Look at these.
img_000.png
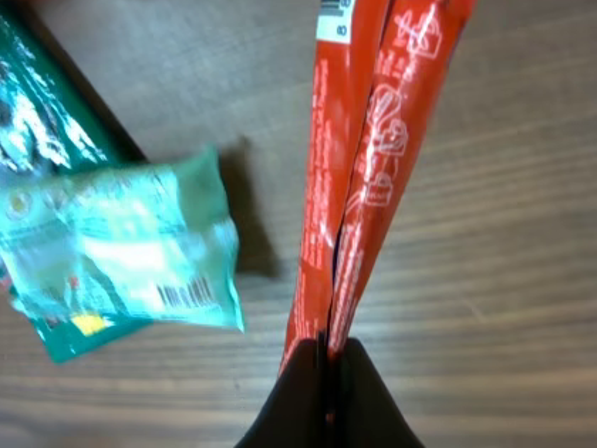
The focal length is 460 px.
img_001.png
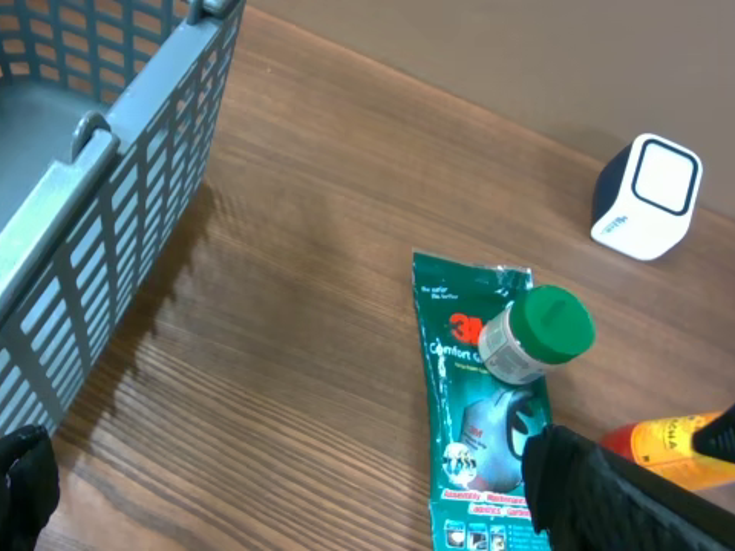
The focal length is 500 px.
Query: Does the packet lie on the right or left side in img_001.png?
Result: Right.
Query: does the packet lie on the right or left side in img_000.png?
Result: Left.
